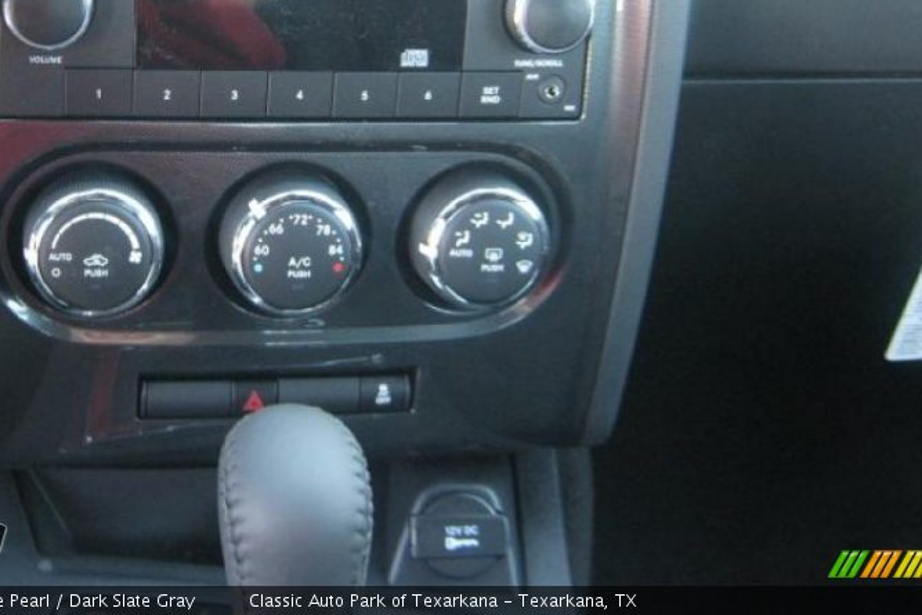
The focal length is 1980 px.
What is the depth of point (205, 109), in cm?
65.1
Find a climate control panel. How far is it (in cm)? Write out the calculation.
Position in the image: (289, 242)
Edges: (11, 250), (554, 238)
Span in the image = √((554 - 11)² + (250 - 238)²) = 543 px
Physical span ≈ 18.2 cm
Distance = focal length · physical span / span in the image = 1980 · 18.2 / 543 = 66.4 cm
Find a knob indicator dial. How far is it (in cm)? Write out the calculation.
Position in the image: (93, 246)
Edges: (25, 223), (159, 268)
Span in the image = √((159 - 25)² + (268 - 223)²) = 141 px
Physical span ≈ 4.6 cm
Distance = focal length · physical span / span in the image = 1980 · 4.6 / 141 = 64.6 cm
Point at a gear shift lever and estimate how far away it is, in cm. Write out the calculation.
Position in the image: (293, 500)
Edges: (281, 405), (304, 583)
Span in the image = √((304 - 281)² + (583 - 405)²) = 179 px
Physical span ≈ 5.4 cm
Distance = focal length · physical span / span in the image = 1980 · 5.4 / 179 = 59.7 cm
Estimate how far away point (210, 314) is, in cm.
67.5
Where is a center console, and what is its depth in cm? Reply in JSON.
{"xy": [281, 109], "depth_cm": 65.4}
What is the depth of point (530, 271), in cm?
67.9
